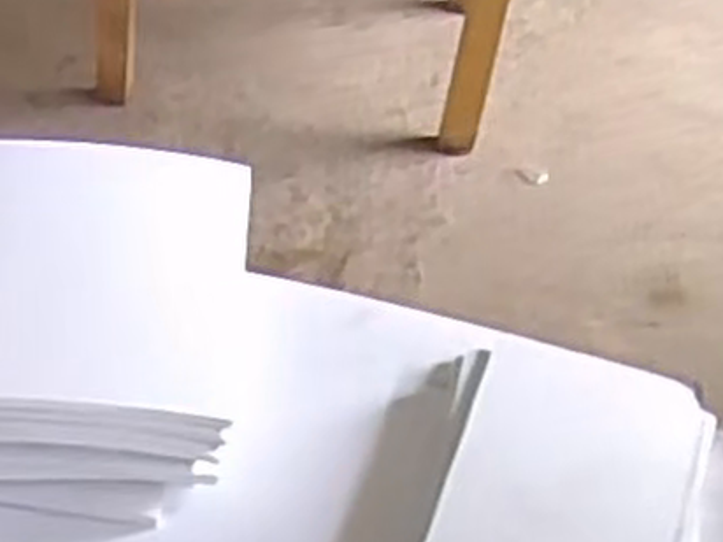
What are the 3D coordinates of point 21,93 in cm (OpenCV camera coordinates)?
(-37.2, -19.4, 138.8)

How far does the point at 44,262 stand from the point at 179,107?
46.6cm

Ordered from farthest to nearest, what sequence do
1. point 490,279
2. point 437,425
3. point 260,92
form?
point 260,92, point 490,279, point 437,425

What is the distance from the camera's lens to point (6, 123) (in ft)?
4.45

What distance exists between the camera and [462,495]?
870 millimetres

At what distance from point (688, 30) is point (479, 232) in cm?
50.7

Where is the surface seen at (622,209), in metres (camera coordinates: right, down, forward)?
(0.271, -0.064, 1.369)

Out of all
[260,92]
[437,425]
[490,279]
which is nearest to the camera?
[437,425]

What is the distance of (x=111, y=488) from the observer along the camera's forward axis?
916 mm

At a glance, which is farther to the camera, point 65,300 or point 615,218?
point 615,218

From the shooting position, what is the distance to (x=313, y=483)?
93.6 centimetres

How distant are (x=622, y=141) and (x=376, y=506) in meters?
0.68

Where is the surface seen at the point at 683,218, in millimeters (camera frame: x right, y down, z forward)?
(334, -55, 1371)

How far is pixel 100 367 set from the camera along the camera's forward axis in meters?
0.95

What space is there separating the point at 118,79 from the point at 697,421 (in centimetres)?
72.6

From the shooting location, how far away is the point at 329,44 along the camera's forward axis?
1.50 meters

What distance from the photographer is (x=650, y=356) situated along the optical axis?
3.961 feet

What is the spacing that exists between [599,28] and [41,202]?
33.94 inches

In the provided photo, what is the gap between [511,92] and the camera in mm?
1466

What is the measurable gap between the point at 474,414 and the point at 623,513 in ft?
0.40

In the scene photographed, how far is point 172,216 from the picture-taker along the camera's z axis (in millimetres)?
1006

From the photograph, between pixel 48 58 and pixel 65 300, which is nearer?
pixel 65 300

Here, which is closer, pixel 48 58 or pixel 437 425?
pixel 437 425
